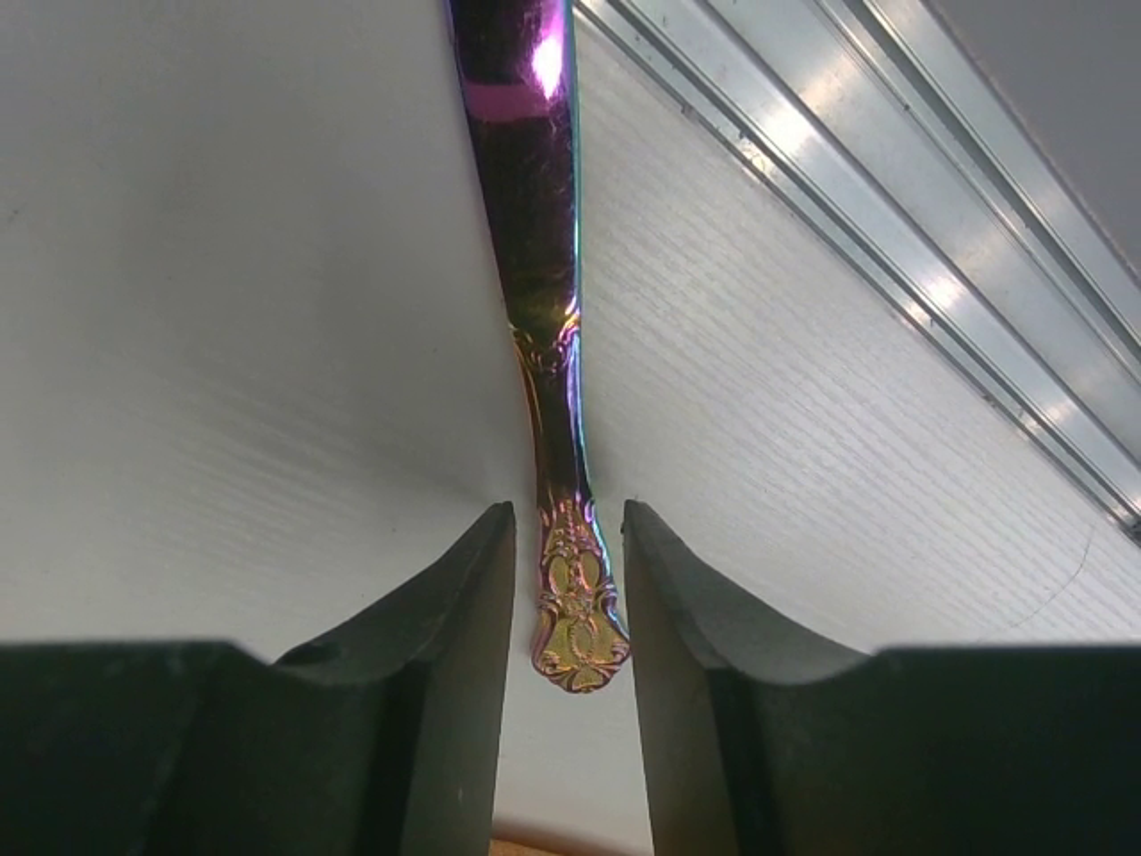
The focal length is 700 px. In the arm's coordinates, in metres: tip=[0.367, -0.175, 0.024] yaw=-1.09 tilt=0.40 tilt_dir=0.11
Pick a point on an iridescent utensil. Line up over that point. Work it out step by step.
Iridescent utensil: pixel (512, 43)
Spot straight below the gripper: (565, 514)
Offset right in the image ≈ -0.007 m
Offset up in the image ≈ 0.090 m
Image right, in the arm's axes = (cos(yaw), sin(yaw)) = (cos(-1.09), sin(-1.09)) = (0.462, -0.887)
Image up, in the arm's axes = (-sin(yaw), cos(yaw)) = (0.887, 0.462)
Move = offset right * image right + offset up * image up = -0.007 * (0.462, -0.887) + 0.090 * (0.887, 0.462) = (0.077, 0.048) m
New position = tip + move = (0.367, -0.175) + (0.077, 0.048) = (0.444, -0.127) m
Length of the move = sqrt(0.077^2 + 0.048^2) = 0.091 m
Already lined up (within 0.02 m)? 0.091 >= 0.02, so no
